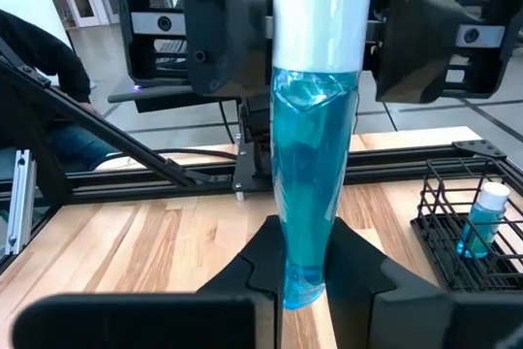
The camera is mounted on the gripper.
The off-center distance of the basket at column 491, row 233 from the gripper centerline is 212mm right.
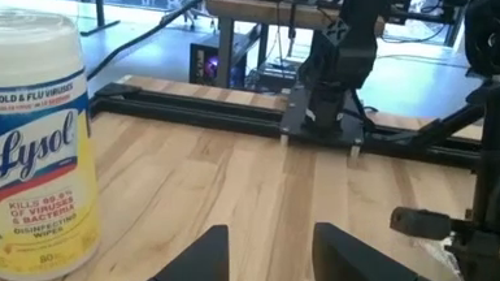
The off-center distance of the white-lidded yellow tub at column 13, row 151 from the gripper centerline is 172mm left.
